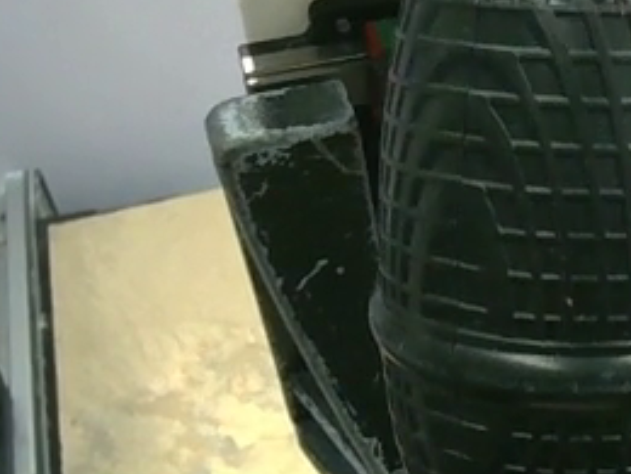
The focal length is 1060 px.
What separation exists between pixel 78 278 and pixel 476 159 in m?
0.576

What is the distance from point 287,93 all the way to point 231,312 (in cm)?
44.7

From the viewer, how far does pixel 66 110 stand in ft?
2.378

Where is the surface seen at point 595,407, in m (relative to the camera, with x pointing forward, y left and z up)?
(0.104, -0.028, -0.017)

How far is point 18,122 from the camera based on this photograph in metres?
0.726

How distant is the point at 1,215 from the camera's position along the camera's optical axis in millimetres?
712

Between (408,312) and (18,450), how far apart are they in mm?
461

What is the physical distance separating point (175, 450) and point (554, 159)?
46.0 centimetres

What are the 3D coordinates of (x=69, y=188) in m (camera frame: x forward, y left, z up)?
(0.754, 0.153, 0.028)

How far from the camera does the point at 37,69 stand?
0.708 meters

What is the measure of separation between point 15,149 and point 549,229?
2.185ft

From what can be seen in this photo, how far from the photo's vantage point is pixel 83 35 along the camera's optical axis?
700 mm

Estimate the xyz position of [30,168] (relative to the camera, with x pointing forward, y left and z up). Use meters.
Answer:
(0.743, 0.173, 0.039)

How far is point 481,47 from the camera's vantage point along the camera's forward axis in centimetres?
10.3

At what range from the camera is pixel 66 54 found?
707mm

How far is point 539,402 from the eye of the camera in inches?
4.14

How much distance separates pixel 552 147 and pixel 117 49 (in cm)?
63.0

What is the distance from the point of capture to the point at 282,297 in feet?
0.595
